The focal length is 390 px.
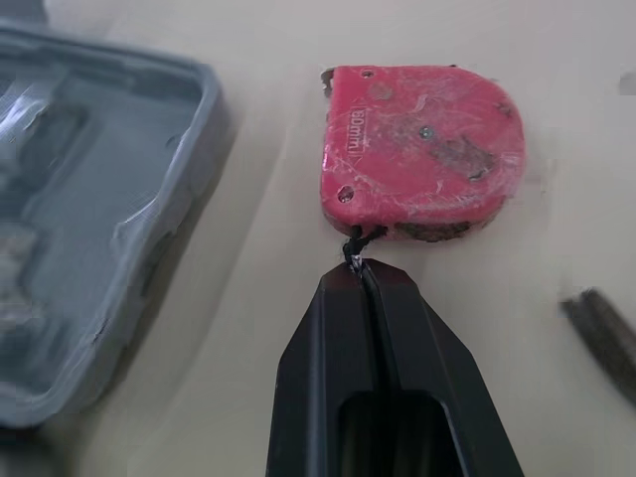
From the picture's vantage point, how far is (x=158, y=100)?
5.70 inches

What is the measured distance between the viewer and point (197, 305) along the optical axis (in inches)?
4.76

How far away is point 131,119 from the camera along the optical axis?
5.74 inches

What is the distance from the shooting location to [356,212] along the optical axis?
0.331ft

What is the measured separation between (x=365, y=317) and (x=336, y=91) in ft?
0.26

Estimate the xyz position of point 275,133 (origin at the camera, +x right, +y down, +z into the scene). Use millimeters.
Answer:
(-15, -37, 139)

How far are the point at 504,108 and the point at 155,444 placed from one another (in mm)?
139

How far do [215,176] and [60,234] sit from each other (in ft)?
0.19

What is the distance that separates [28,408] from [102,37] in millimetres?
152

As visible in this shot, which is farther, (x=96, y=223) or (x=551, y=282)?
(x=96, y=223)

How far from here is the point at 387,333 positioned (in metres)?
0.07

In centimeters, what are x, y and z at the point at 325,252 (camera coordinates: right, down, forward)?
(0.2, 0.5, 12.1)

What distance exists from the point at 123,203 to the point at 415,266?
0.10 metres

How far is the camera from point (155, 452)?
10.8 centimetres

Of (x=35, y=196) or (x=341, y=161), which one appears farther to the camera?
(x=35, y=196)

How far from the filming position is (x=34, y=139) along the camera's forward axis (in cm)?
14.7

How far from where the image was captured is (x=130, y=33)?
170 mm

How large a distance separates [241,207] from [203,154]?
0.070 ft

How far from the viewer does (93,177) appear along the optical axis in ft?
0.46

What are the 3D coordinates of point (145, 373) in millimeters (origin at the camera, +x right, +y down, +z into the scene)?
(-51, 40, 115)

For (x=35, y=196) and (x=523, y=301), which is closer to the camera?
(x=523, y=301)
